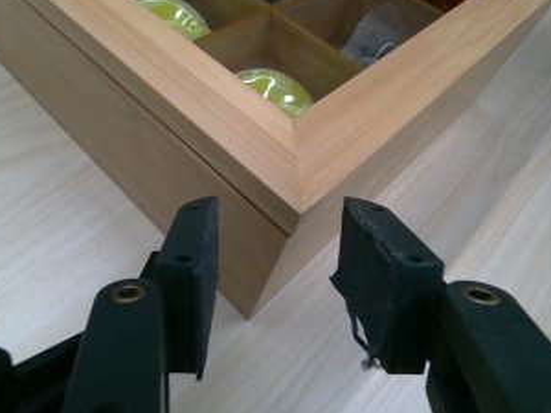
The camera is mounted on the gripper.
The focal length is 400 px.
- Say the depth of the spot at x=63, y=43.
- 144 mm
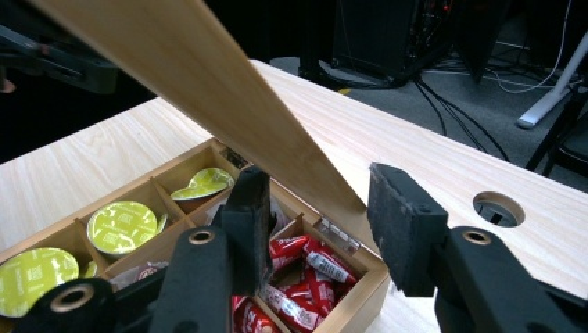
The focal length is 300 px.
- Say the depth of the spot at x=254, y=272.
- 73 mm
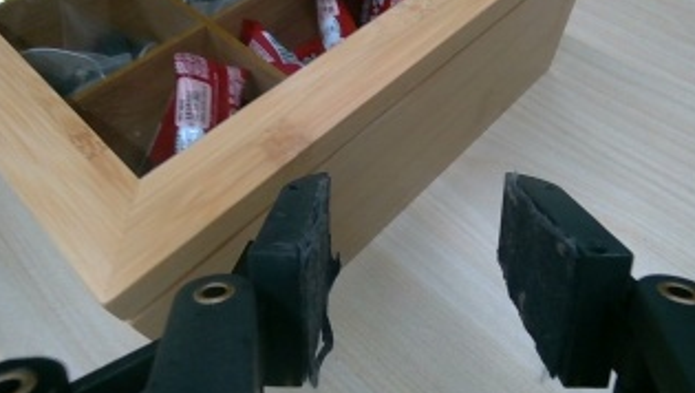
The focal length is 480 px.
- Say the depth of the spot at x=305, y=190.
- 92 mm
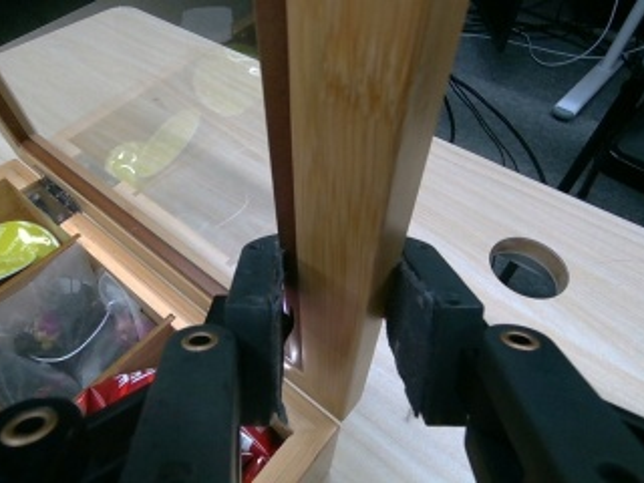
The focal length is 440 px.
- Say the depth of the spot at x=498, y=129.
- 1414 mm
